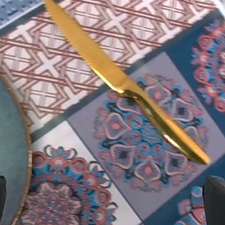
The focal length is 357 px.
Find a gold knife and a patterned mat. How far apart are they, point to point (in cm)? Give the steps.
Gold knife: at (123, 89), depth ≈ 32.4 cm
Patterned mat: at (128, 130), depth ≈ 32.6 cm
Gap across the image ≈ 3.7 cm
Depth gap = 32.6 - 32.4 = 0.2 cm
Distance = sqrt(gap across the image^2 + depth gap^2) = sqrt(3.7^2 + 0.2^2) = 3.7 cm
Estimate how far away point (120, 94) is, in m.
0.326
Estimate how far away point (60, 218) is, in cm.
30.6
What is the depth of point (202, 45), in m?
0.350
